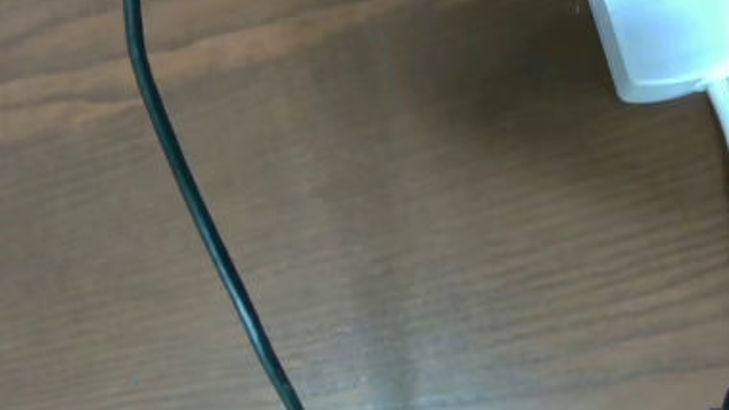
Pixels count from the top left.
Input: What depth would a depth sensor at the camera report for point <139, 119>, in cm?
Output: approximately 29.4 centimetres
Input: From the camera, how far is point <338, 351>, in cm?
Output: approximately 25.7 centimetres
Input: How much distance separates the camera from point <693, 227>, in cm?
Output: approximately 23.1 centimetres
Input: What is the depth value of point <392, 20>, in cm?
Output: approximately 27.1 centimetres
Input: how far is it point <292, 96> to point <365, 89>
I need it in cm.
Output: approximately 3.3 centimetres
Input: How far does point <139, 119> sit from point <338, 351>, in cm?
Output: approximately 14.3 centimetres
Input: Please report the distance between the lens and point <398, 276>. I need it in cm.
Output: approximately 25.6 centimetres
Input: What's the camera depth reading for point <292, 96>, in cm?
Output: approximately 27.7 centimetres
